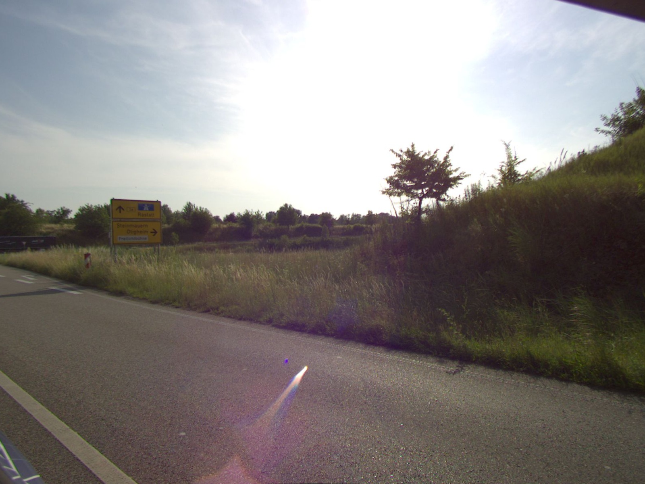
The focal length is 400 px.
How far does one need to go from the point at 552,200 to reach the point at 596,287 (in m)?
2.85

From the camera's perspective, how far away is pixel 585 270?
780 centimetres

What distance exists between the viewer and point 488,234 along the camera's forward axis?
9901 millimetres

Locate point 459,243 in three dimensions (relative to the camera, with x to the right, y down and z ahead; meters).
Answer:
(3.47, 0.03, 10.20)

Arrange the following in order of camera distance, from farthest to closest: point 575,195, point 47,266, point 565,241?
point 47,266 > point 575,195 > point 565,241

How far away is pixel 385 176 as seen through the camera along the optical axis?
47.6ft

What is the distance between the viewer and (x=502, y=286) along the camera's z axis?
8.26 metres

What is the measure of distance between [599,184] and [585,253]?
2815mm

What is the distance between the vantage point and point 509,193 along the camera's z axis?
34.8 ft

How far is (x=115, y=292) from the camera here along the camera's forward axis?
530 inches

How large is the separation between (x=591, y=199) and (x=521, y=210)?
1.42 m

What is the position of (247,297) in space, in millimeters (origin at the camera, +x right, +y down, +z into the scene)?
(-1822, 1298, 9702)

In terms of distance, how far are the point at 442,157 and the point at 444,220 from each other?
2.55 metres

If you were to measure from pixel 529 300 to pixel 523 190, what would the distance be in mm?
4220

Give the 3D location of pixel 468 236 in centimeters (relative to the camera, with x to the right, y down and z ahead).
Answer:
(365, -12, 1012)

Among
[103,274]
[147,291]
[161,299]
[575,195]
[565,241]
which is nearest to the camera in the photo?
[565,241]

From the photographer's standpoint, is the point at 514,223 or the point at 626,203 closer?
the point at 626,203

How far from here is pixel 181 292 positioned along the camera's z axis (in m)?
11.6

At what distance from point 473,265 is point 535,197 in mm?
2514

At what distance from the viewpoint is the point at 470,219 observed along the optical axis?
10.9 meters

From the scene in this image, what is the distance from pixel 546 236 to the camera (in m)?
8.91

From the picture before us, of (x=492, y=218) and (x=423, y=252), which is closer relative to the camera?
(x=492, y=218)
